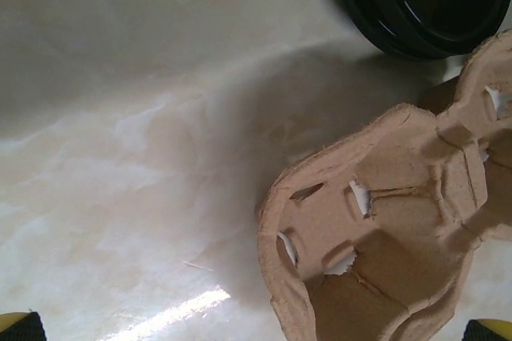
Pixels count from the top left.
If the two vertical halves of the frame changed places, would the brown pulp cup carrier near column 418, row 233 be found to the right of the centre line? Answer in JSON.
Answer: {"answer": "no"}
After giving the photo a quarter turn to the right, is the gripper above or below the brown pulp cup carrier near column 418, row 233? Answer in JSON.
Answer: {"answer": "above"}
